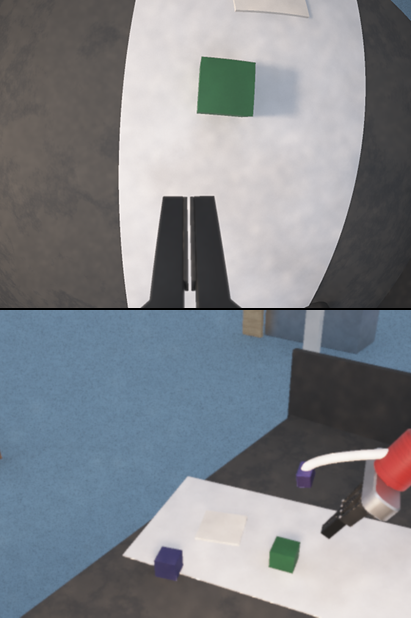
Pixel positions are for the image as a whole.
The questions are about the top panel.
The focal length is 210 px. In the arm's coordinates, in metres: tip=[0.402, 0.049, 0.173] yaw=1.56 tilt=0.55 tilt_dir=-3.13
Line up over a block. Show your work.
Block: at (226, 87)
Going straight down, the gripper lands at: (190, 161)
Offset right in the image: about 0.029 m
Offset up in the image: about 0.066 m
Image right, in the arm's axes = (cos(yaw), sin(yaw)) = (cos(1.56), sin(1.56)) = (0.011, 1.000)
Image up, in the arm's axes = (-sin(yaw), cos(yaw)) = (-1.000, 0.011)
Move = offset right * image right + offset up * image up = 0.029 * (0.011, 1.000) + 0.066 * (-1.000, 0.011) = (-0.066, 0.030) m
Target = tip + move = (0.402, 0.049) + (-0.066, 0.030) = (0.336, 0.079) m
Distance to move = sqrt((-0.066)^2 + 0.030^2) = 0.072 m
Lined up before the move (within 0.02 m)? 0.072 >= 0.02, so no
